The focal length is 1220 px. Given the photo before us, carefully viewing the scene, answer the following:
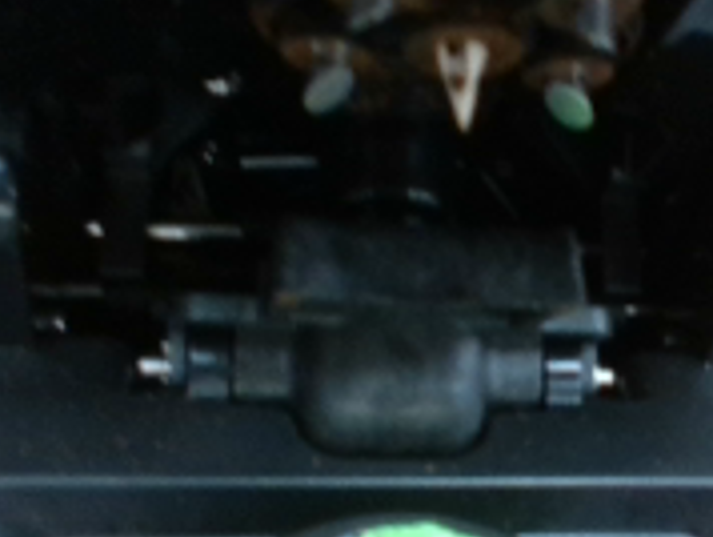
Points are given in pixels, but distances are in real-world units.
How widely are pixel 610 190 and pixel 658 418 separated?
0.107 ft

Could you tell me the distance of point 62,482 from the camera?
0.138 meters

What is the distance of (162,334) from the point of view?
157 mm

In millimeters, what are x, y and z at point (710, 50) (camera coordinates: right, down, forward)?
(37, -23, 124)

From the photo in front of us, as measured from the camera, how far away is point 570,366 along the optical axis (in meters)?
0.151

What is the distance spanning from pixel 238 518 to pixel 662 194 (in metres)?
0.070

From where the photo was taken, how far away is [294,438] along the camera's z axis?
144mm

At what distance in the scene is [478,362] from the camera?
0.147 m

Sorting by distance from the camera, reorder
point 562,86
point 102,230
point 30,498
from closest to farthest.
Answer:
point 562,86
point 30,498
point 102,230

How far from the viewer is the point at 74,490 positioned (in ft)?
0.455

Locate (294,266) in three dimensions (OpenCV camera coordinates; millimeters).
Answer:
(-6, 0, 121)

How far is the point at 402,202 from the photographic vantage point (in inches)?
5.90

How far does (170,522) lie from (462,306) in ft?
0.147

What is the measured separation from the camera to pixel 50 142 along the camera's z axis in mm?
140

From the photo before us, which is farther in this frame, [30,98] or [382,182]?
[382,182]

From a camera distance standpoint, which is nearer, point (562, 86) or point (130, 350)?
point (562, 86)

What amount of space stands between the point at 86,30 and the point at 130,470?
49mm

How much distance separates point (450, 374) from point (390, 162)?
27mm

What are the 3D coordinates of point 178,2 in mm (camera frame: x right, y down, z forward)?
(-17, -25, 118)

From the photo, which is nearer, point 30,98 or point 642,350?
point 30,98

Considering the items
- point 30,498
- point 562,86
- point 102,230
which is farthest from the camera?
point 102,230

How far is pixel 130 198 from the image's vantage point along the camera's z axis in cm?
15.8
